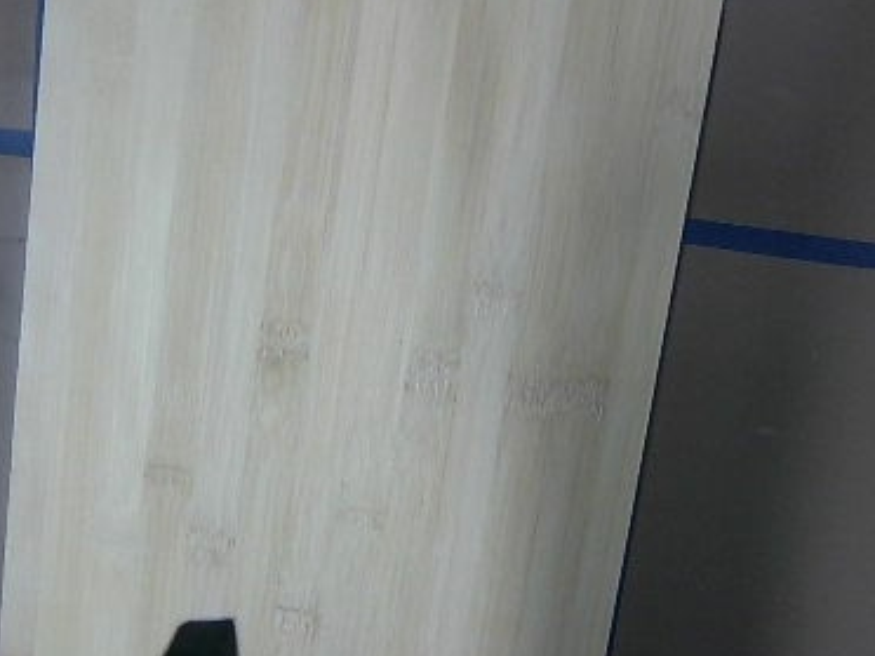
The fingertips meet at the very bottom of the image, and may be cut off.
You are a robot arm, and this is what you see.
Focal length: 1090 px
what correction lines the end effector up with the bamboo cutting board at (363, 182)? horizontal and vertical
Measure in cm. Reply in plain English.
The planar move that aligns the end effector with the bamboo cutting board is 5.4 cm to the left and 5.9 cm up.
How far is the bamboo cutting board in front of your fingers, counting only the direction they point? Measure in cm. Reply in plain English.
Measured along the approach axis, the fingertips are short of the bamboo cutting board by 24.4 cm.
